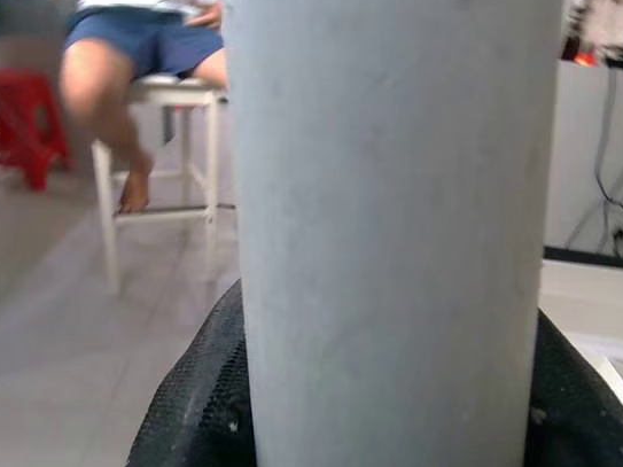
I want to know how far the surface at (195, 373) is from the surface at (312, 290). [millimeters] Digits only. 22
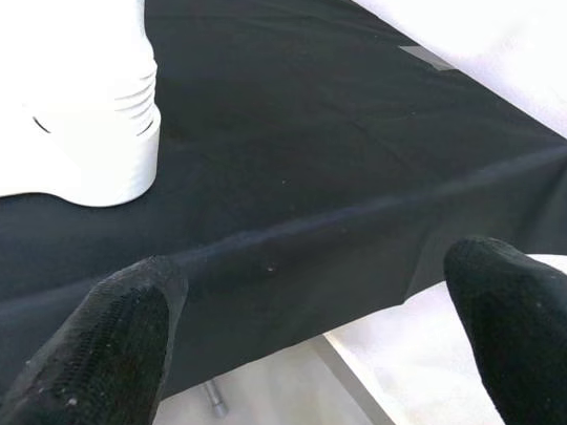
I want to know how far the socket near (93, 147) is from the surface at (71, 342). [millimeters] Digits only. 177
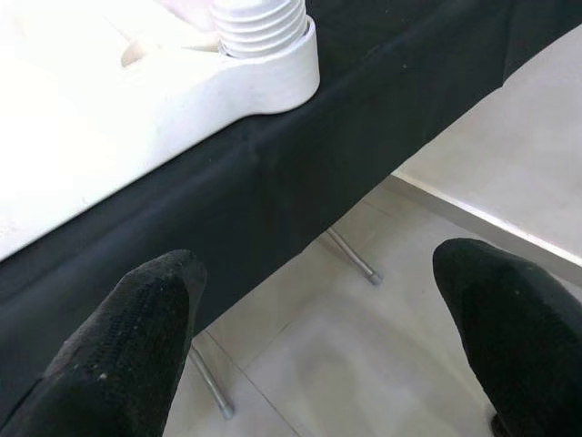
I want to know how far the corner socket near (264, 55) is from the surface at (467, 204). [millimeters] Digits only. 908
